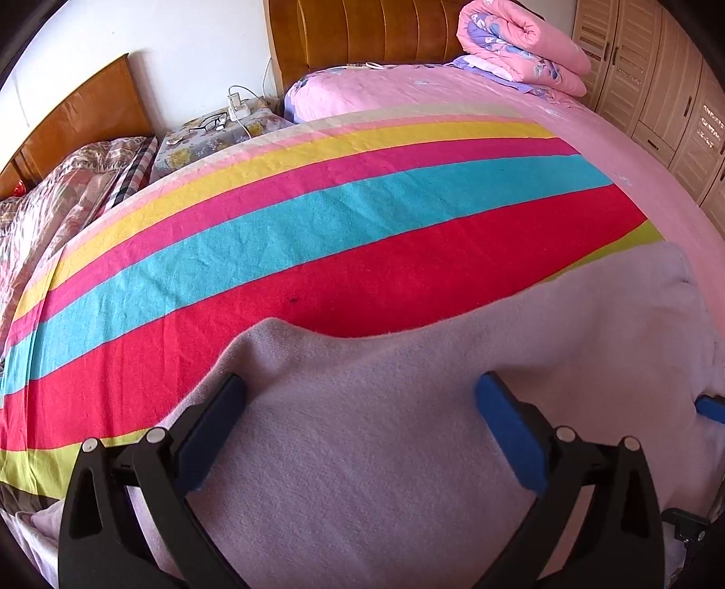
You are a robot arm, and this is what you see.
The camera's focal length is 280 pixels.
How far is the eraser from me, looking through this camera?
Not in this picture.

Tell me the distance from the viewpoint to the spot at pixel (445,242).
164 mm.

